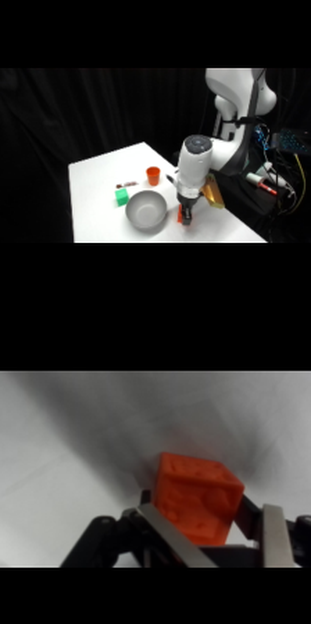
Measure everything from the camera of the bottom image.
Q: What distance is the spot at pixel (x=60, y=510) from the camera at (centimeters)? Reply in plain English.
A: Around 18.7 cm.
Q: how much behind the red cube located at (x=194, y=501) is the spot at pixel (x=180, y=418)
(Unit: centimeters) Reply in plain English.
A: Around 3.7 cm, I think.
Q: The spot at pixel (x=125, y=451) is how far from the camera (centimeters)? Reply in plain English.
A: Estimated at 16.6 cm.
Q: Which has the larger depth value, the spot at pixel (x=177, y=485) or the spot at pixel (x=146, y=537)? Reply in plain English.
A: The spot at pixel (x=177, y=485), it's more distant.
